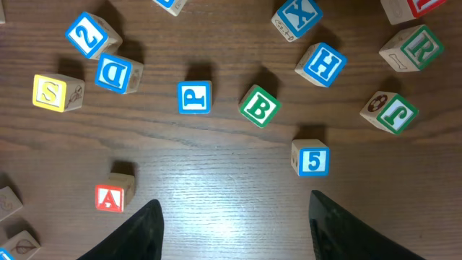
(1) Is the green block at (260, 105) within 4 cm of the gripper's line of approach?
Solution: Yep
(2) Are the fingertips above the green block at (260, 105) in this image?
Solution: Nope.
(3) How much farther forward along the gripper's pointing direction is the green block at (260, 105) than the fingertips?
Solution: That'd be 138 mm.
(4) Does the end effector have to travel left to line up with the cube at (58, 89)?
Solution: Yep
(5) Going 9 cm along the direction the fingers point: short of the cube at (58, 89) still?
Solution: Yep
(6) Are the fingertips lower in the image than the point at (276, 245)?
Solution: Nope.
